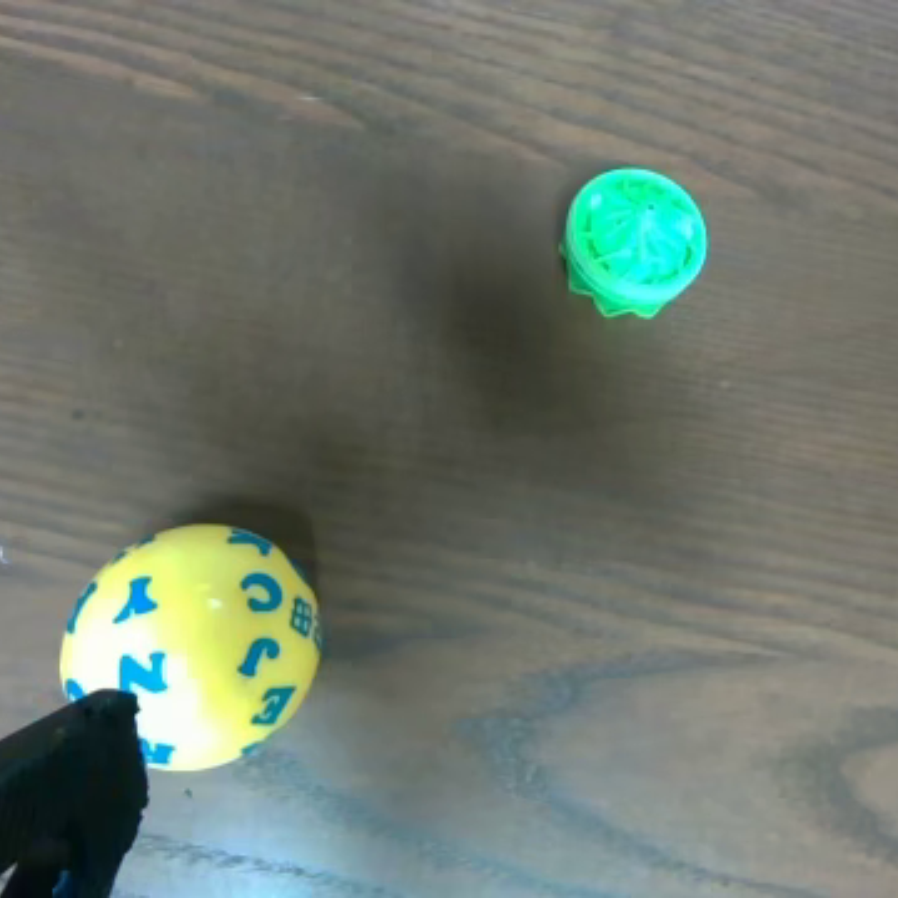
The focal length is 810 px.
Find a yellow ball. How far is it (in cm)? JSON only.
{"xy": [193, 634], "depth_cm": 19.6}
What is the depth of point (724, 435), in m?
0.302
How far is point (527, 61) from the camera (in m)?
0.329
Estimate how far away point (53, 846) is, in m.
0.081
